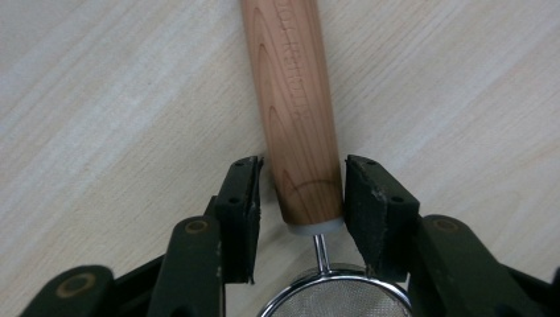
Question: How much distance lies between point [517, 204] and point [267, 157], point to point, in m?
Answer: approximately 0.118 metres

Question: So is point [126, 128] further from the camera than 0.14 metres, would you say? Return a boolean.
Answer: false

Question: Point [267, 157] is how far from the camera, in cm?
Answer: approximately 11.3 centimetres

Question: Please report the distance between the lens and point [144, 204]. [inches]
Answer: approximately 4.6 inches

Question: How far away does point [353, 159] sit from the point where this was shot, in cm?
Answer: approximately 9.1 centimetres

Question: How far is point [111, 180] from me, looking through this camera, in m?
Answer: approximately 0.112 metres

